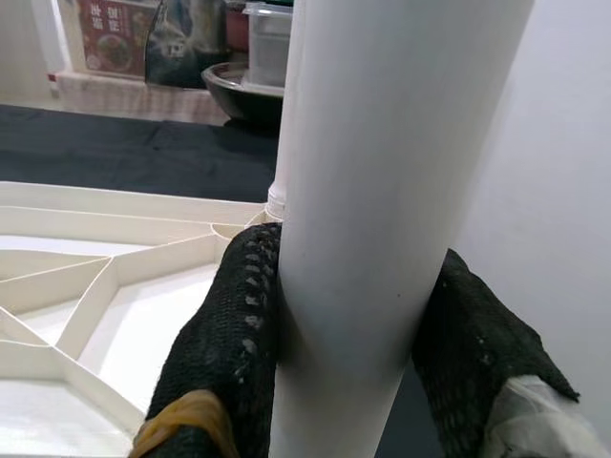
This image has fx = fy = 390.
whether the spot at pixel (x=368, y=358) is farther from the viewer than the spot at pixel (x=97, y=198)

No.

Of the two, the spot at pixel (x=57, y=272) and the spot at pixel (x=136, y=188), which one is farther back?

The spot at pixel (x=136, y=188).

Quick one: depth of the spot at pixel (x=99, y=49)? A rough figure will do.

Around 87 cm.

Which is at less depth: the spot at pixel (x=489, y=293) or the spot at pixel (x=105, y=169)?

The spot at pixel (x=489, y=293).

If you measured straight from the spot at pixel (x=97, y=198) to the spot at pixel (x=57, y=272) with a ruler, what would you get? A rough figure will do.

Around 12 cm.

Compute the norm of the vector from the spot at pixel (x=368, y=358) to the spot at pixel (x=99, y=49). A rough figure will do.

Around 102 cm.

